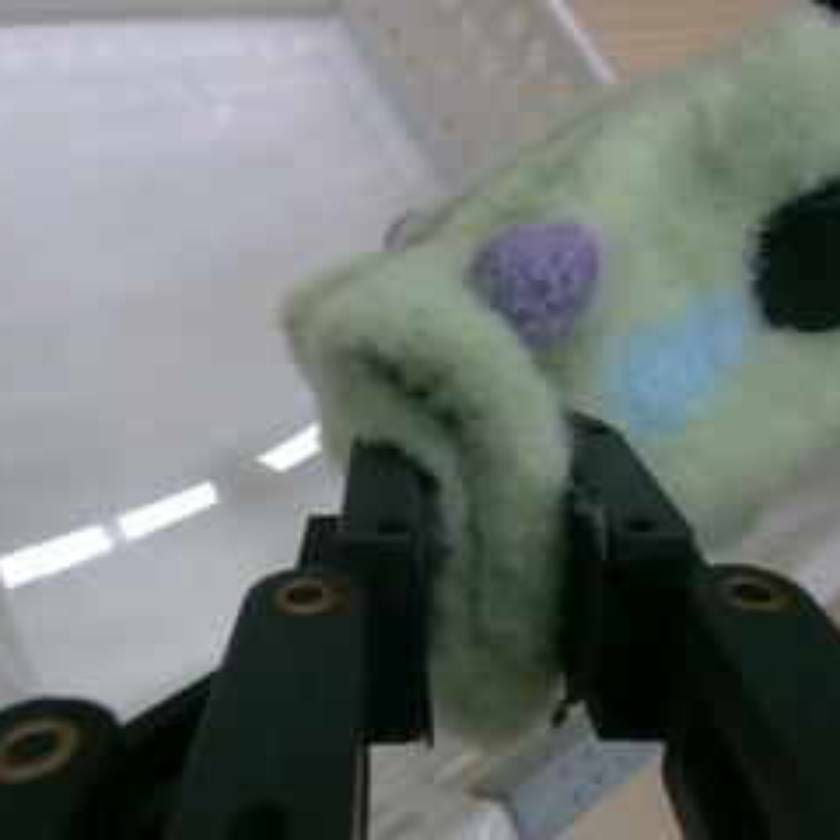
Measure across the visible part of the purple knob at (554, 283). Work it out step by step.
Physical span: about 1.3 cm
Edges: (504, 233), (583, 312)
Span in the image = sqrt((583 - 504)^2 + (312 - 233)^2) = 112 px
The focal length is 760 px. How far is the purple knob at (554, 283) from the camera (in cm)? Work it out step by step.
Depth = focal length * physical span / span in the image = 760 * 1.3 / 112 = 8.8 cm
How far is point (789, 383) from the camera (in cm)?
12.8
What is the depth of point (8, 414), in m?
0.199
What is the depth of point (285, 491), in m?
0.222
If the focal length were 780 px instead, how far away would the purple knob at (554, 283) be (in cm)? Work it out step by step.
Depth = focal length * physical span / span in the image = 780 * 1.3 / 112 = 9.1 cm
